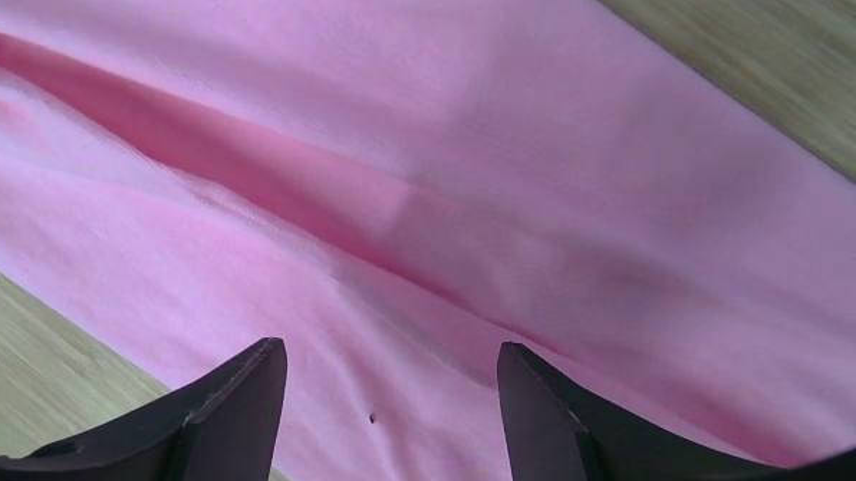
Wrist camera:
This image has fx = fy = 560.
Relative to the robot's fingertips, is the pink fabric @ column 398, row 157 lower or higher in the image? Higher
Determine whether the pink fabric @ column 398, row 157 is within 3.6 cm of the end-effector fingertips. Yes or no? No
